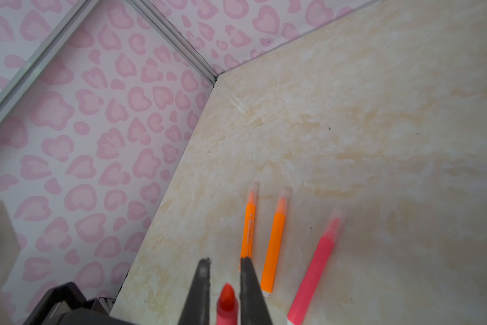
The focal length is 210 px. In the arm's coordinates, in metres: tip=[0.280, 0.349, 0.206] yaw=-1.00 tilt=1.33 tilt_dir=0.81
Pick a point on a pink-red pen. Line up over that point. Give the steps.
Pink-red pen: pixel (299, 308)
Spot straight below the gripper: (367, 321)
Offset right in the image ≈ -0.059 m
Offset up in the image ≈ 0.015 m
Image right, in the arm's axes = (cos(yaw), sin(yaw)) = (cos(-1.00), sin(-1.00)) = (0.540, -0.841)
Image up, in the arm's axes = (-sin(yaw), cos(yaw)) = (0.841, 0.540)
Move = offset right * image right + offset up * image up = -0.059 * (0.540, -0.841) + 0.015 * (0.841, 0.540) = (-0.019, 0.058) m
New position = tip + move = (0.280, 0.349) + (-0.019, 0.058) = (0.261, 0.407) m
Distance to move = sqrt((-0.019)^2 + 0.058^2) = 0.061 m
Lined up before the move (within 0.02 m)? 0.061 >= 0.02, so no
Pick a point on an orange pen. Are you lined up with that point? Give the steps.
Orange pen: pixel (267, 280)
Spot straight below the gripper: (367, 321)
Offset right in the image ≈ -0.095 m
Offset up in the image ≈ 0.047 m
Image right, in the arm's axes = (cos(yaw), sin(yaw)) = (cos(-1.00), sin(-1.00)) = (0.540, -0.841)
Image up, in the arm's axes = (-sin(yaw), cos(yaw)) = (0.841, 0.540)
Move = offset right * image right + offset up * image up = -0.095 * (0.540, -0.841) + 0.047 * (0.841, 0.540) = (-0.012, 0.105) m
New position = tip + move = (0.280, 0.349) + (-0.012, 0.105) = (0.268, 0.454) m
Distance to move = sqrt((-0.012)^2 + 0.105^2) = 0.106 m
Lined up (within 0.02 m)? 0.106 >= 0.02, so no
